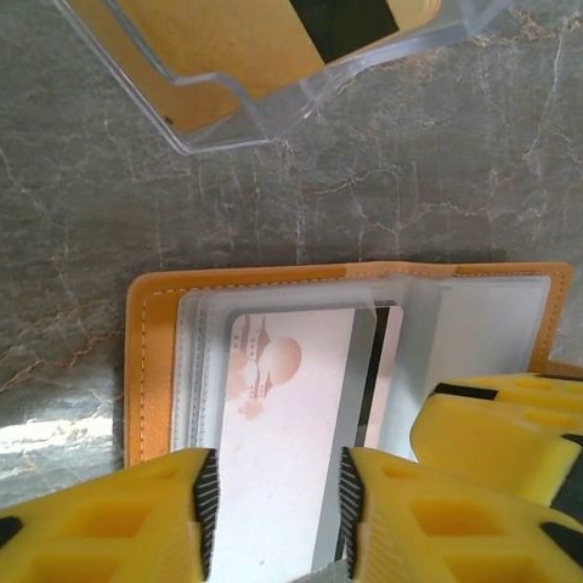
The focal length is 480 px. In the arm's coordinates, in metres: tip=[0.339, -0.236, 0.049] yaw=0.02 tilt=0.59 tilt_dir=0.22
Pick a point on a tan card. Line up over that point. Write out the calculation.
Tan card: at (243, 37)
Going straight down, the gripper lands at: (219, 408)
Gap right in the picture ≈ 0.000 m
Gap up in the picture ≈ 0.077 m
Picture right, in the arm's axes = (cos(yaw), sin(yaw)) = (cos(0.02), sin(0.02)) = (1.000, 0.020)
Picture up, in the arm's axes = (-sin(yaw), cos(yaw)) = (-0.020, 1.000)
Move = gap right * picture right + gap up * picture up = 0.000 * (1.000, 0.020) + 0.077 * (-0.020, 1.000) = (-0.002, 0.077) m
Goal = tip + move = (0.339, -0.236) + (-0.002, 0.077) = (0.337, -0.159) m
Distance to move = sqrt((-0.002)^2 + 0.077^2) = 0.077 m
Already lined up (within 0.02 m)? 0.077 >= 0.02, so no
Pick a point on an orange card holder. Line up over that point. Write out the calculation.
Orange card holder: at (147, 366)
Going straight down, the gripper lands at: (219, 408)
Gap right in the picture ≈ -0.015 m
Gap up in the picture ≈ 0.014 m
Picture right, in the arm's axes = (cos(yaw), sin(yaw)) = (cos(0.02), sin(0.02)) = (1.000, 0.020)
Picture up, in the arm's axes = (-sin(yaw), cos(yaw)) = (-0.020, 1.000)
Move = gap right * picture right + gap up * picture up = -0.015 * (1.000, 0.020) + 0.014 * (-0.020, 1.000) = (-0.015, 0.014) m
Goal = tip + move = (0.339, -0.236) + (-0.015, 0.014) = (0.324, -0.222) m
Distance to move = sqrt((-0.015)^2 + 0.014^2) = 0.021 m
Already lined up (within 0.02 m)? 0.021 >= 0.02, so no
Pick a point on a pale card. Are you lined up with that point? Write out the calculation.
Pale card: at (284, 414)
Going straight down, the gripper lands at: (219, 408)
Gap right in the picture ≈ 0.018 m
Gap up in the picture ≈ -0.007 m
Picture right, in the arm's axes = (cos(yaw), sin(yaw)) = (cos(0.02), sin(0.02)) = (1.000, 0.020)
Picture up, in the arm's axes = (-sin(yaw), cos(yaw)) = (-0.020, 1.000)
Move = gap right * picture right + gap up * picture up = 0.018 * (1.000, 0.020) + (-0.007) * (-0.020, 1.000) = (0.018, -0.007) m
Goal = tip + move = (0.339, -0.236) + (0.018, -0.007) = (0.357, -0.243) m
Distance to move = sqrt(0.018^2 + (-0.007)^2) = 0.019 m
Lined up (within 0.02 m)? 0.019 < 0.02, so yes
